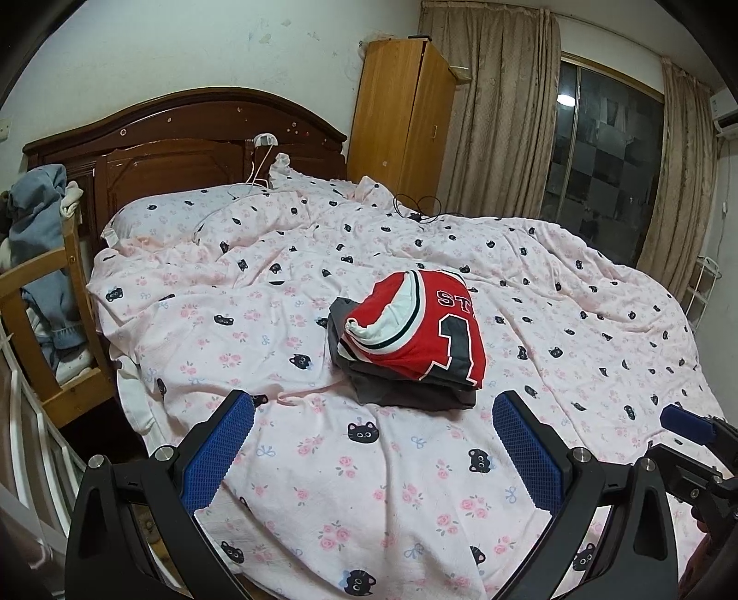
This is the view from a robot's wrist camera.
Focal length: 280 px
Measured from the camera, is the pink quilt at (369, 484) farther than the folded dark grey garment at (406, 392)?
no
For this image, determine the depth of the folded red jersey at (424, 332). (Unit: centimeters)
31.5 centimetres
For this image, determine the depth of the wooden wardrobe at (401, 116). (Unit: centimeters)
138.2 centimetres
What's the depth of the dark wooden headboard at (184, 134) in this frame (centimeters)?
77.2 centimetres
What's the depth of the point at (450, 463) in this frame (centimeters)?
24.5 centimetres
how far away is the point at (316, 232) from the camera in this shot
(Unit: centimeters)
89.3 centimetres
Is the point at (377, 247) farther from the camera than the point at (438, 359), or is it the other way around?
the point at (377, 247)
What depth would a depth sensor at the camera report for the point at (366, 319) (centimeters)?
29.4 centimetres
